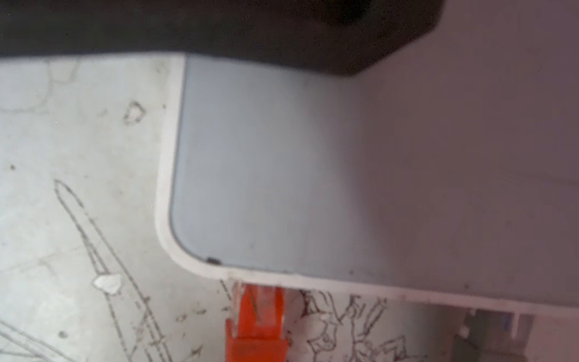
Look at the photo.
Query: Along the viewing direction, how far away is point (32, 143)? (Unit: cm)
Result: ~7.5 centimetres
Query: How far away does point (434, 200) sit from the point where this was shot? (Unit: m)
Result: ~0.073 metres
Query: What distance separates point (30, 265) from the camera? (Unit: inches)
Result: ~3.0 inches
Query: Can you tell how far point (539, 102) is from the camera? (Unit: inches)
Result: ~3.0 inches
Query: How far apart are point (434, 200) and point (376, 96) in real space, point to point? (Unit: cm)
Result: ~2.1 centimetres
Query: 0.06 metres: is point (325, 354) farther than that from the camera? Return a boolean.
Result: True
